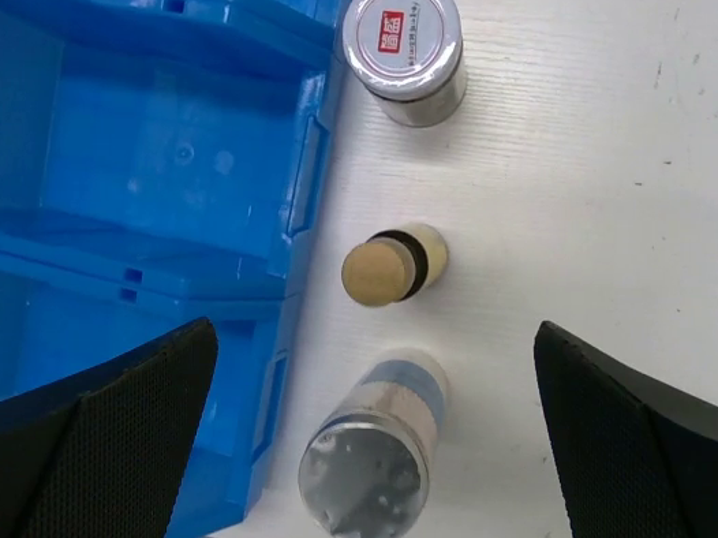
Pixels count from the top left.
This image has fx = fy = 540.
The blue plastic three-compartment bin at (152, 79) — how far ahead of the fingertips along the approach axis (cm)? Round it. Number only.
27
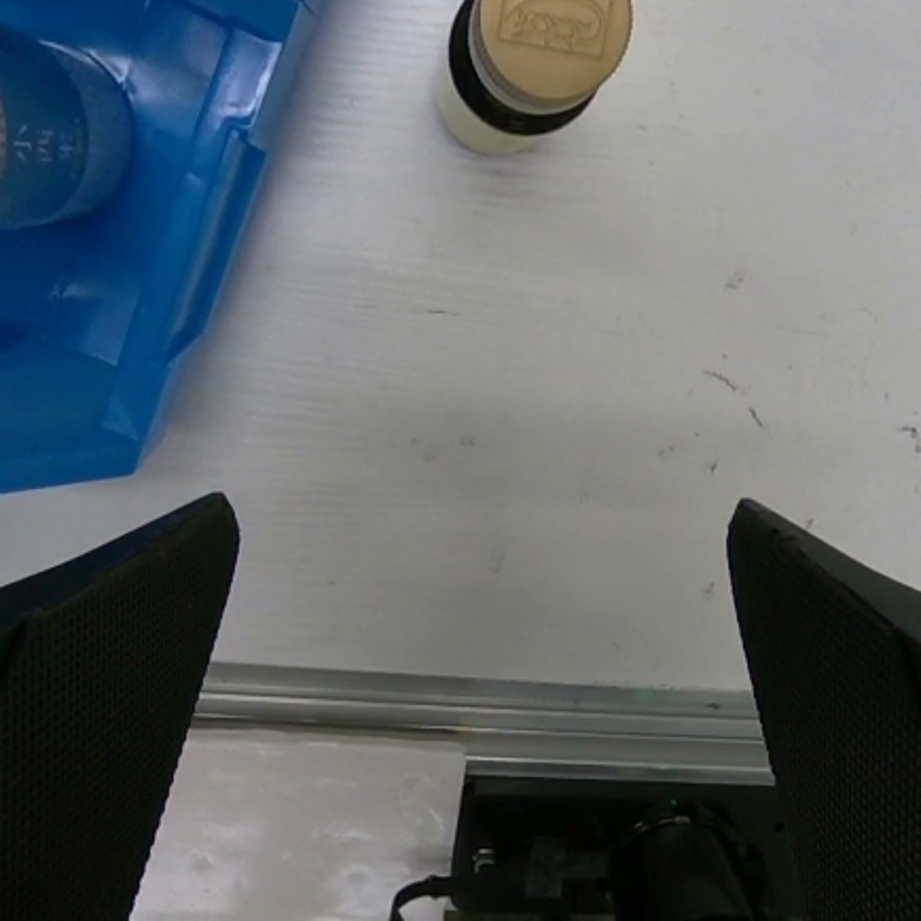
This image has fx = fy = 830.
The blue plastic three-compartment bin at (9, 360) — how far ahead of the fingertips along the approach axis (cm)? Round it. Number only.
10
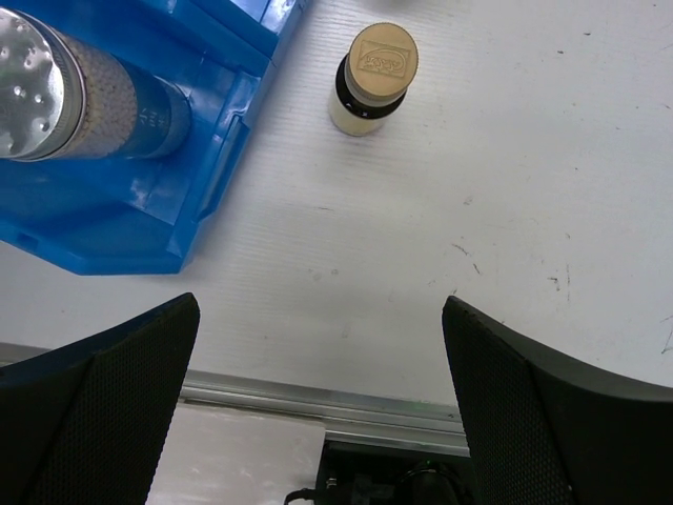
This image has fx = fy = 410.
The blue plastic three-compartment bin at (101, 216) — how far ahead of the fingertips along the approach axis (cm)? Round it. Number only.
11
